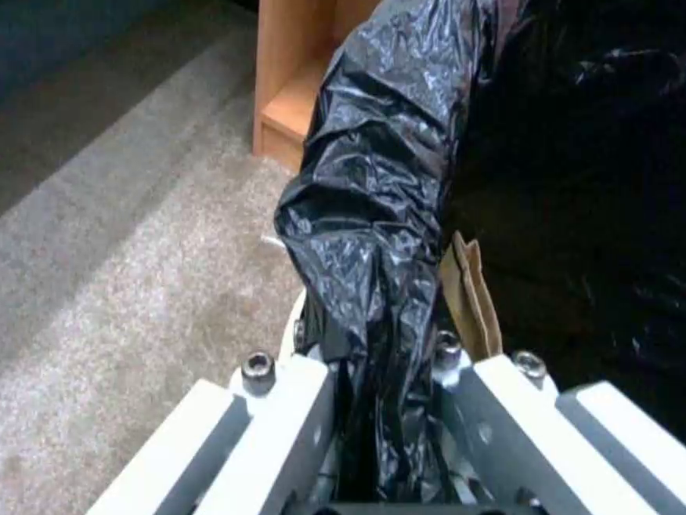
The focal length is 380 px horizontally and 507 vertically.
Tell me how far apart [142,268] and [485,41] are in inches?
19.20

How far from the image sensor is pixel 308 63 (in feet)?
2.350

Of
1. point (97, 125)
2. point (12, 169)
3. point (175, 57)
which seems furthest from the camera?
point (175, 57)

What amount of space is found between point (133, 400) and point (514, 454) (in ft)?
1.452

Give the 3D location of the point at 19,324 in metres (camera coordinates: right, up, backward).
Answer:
(-0.378, -0.059, -0.429)

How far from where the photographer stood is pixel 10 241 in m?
0.482

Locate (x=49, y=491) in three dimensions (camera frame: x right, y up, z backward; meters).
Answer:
(-0.282, -0.168, -0.355)

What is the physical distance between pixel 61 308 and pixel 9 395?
0.292 feet

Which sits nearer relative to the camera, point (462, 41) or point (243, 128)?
point (462, 41)

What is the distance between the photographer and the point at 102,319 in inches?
17.95

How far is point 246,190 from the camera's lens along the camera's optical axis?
2.038ft

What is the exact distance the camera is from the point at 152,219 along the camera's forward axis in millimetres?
550

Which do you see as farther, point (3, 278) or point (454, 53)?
point (3, 278)

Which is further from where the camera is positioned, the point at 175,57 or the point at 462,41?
the point at 175,57

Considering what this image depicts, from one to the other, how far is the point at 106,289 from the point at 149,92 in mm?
355

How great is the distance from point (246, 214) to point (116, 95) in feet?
1.070

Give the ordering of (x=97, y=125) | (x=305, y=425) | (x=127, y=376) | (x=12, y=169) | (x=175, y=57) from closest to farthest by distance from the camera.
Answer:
1. (x=305, y=425)
2. (x=127, y=376)
3. (x=12, y=169)
4. (x=97, y=125)
5. (x=175, y=57)

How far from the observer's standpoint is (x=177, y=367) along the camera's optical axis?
44.5 centimetres

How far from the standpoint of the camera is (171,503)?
6.0 cm

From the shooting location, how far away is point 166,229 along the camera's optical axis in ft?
1.795

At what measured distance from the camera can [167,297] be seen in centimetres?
49.0

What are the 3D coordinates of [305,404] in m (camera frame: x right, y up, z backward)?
(-0.008, -0.022, -0.077)

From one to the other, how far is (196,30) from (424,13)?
87.2cm
